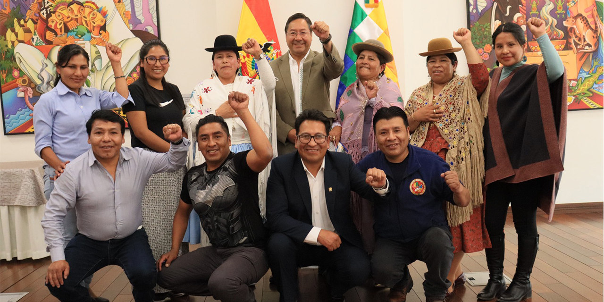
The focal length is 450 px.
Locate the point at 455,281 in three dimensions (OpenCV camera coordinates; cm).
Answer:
(97, 82, 287)

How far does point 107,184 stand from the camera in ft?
7.68

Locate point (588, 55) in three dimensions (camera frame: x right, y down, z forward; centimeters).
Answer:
(293, -98, 466)

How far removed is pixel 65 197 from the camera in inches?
88.4

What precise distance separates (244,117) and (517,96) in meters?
1.48

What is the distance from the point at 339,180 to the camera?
7.89 feet

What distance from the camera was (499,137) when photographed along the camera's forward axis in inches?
98.6

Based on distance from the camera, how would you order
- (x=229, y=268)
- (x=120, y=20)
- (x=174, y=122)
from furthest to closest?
(x=120, y=20) → (x=174, y=122) → (x=229, y=268)

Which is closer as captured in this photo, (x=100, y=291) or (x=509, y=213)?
(x=100, y=291)

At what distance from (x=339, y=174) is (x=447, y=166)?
1.90 ft

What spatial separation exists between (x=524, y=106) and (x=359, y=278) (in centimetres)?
127

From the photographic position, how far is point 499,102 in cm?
252

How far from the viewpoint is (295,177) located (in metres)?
2.40

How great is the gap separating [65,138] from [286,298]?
4.93ft

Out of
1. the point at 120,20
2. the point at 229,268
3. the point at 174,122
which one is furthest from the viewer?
the point at 120,20

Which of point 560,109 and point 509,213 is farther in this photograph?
point 509,213

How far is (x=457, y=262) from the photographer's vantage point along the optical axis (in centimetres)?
262

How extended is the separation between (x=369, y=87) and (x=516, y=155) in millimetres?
896

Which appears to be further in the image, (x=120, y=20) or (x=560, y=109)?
(x=120, y=20)

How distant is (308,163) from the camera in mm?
2432

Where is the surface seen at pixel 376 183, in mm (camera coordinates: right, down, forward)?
(366, 160, 2225)

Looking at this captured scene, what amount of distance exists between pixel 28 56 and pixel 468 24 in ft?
14.3

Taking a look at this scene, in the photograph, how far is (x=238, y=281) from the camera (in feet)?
7.05
